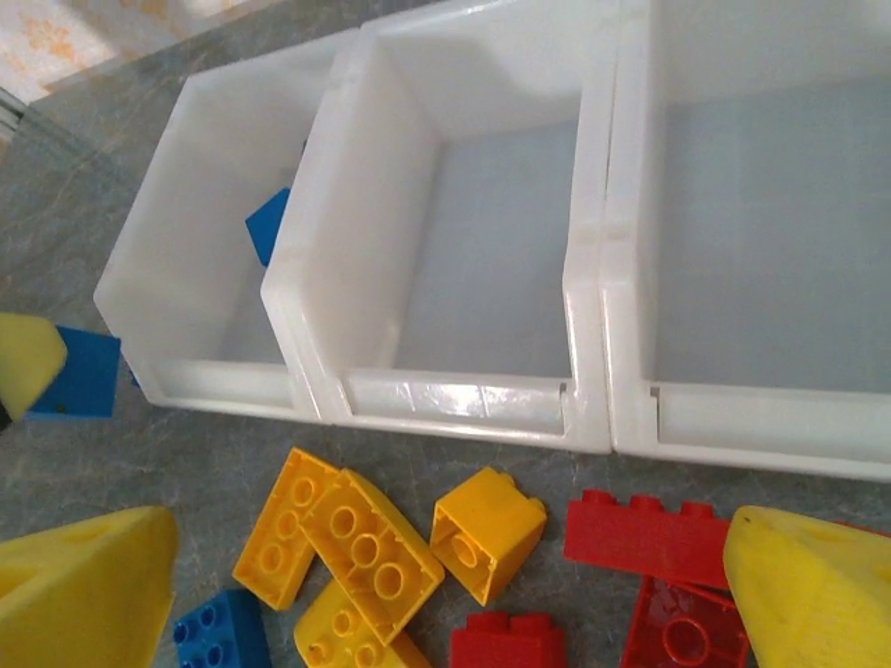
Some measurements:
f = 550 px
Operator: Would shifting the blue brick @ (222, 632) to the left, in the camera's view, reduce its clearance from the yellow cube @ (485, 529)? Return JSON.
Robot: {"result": "no"}
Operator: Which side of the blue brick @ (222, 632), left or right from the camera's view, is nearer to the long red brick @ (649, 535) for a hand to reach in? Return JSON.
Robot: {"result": "right"}
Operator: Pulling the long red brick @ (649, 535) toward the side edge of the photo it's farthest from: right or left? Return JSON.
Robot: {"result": "left"}
